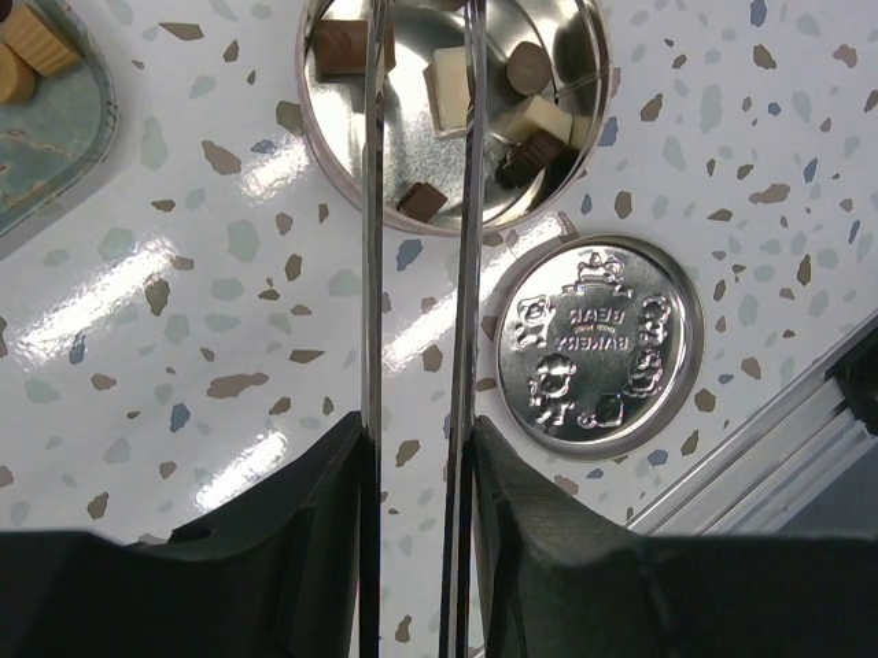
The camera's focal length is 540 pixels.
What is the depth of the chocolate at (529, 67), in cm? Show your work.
Actual span ≈ 2.3 cm
Opposite edges: (518, 91), (540, 47)
Span in pixels = √((540 - 518)² + (91 - 47)²) = 49 px
Distance = focal length · actual span / span in pixels = 540 · 2.3 / 49 = 25.3 cm
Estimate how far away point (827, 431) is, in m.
0.385
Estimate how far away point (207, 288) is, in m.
0.270
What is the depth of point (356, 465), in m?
0.119
